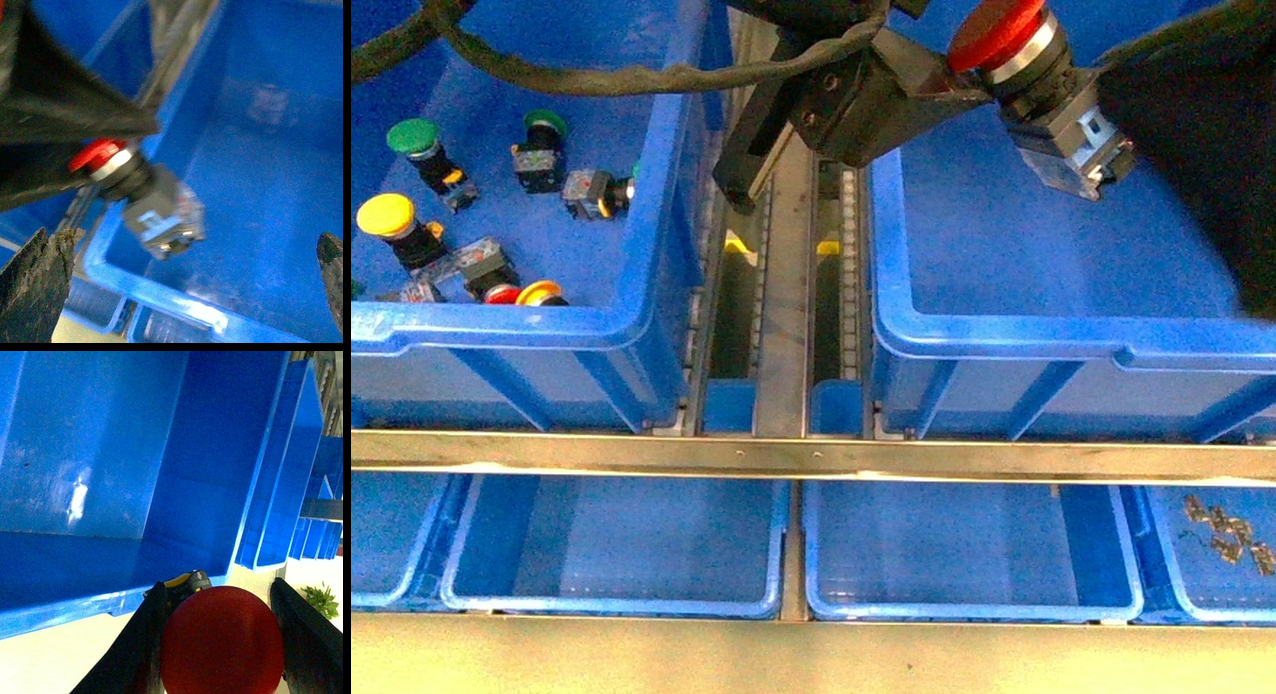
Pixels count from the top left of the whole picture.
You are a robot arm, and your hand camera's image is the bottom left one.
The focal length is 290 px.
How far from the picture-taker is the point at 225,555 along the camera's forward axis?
1.367 ft

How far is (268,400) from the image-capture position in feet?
1.320

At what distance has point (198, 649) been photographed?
7.6cm

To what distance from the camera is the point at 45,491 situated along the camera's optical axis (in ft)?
1.080

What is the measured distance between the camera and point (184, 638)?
7.8cm

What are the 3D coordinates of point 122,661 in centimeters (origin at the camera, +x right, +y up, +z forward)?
(-1.1, -3.2, 6.6)

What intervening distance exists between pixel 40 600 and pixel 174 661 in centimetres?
13.4

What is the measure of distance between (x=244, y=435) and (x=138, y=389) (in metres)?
0.168

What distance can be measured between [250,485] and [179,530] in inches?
5.18

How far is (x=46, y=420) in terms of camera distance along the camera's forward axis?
0.315m

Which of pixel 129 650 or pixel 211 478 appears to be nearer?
pixel 129 650

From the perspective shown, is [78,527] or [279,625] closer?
[279,625]

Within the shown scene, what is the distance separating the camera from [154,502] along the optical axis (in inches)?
19.17

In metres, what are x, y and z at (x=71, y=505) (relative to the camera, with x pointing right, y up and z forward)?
(-0.124, 0.021, 0.362)

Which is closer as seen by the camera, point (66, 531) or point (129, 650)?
point (129, 650)

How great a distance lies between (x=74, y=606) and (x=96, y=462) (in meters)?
0.233

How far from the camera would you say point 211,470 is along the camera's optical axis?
440 mm
